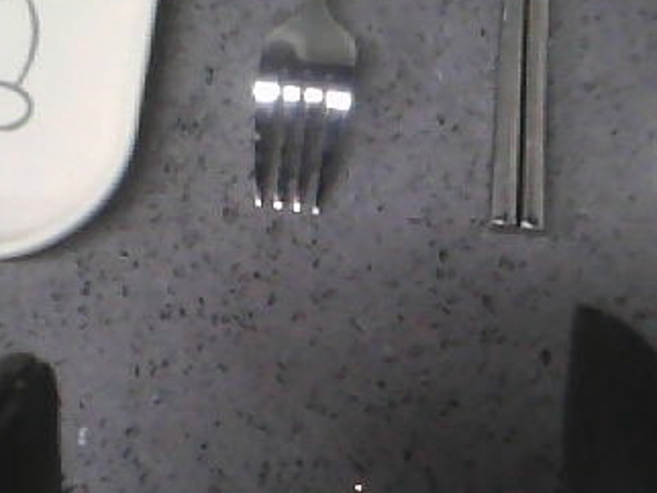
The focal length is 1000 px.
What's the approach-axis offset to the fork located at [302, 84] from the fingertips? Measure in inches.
5.7 inches
